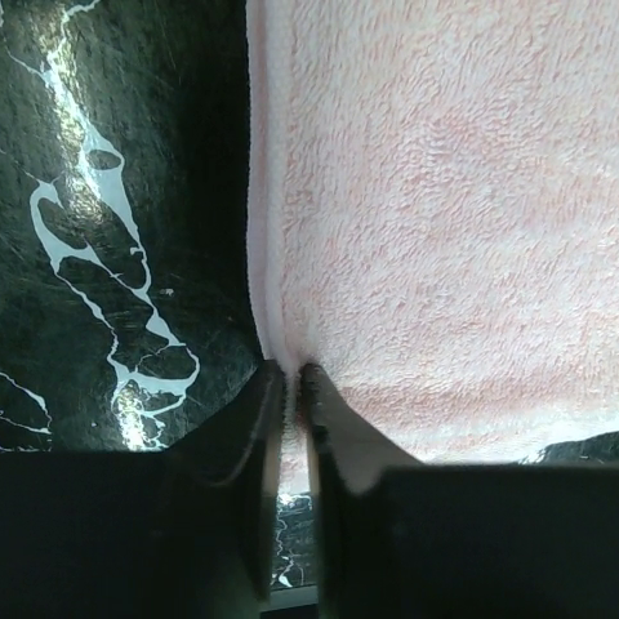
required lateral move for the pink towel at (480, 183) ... right
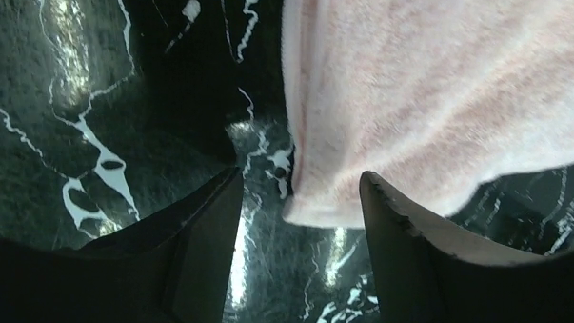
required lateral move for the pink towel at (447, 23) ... right
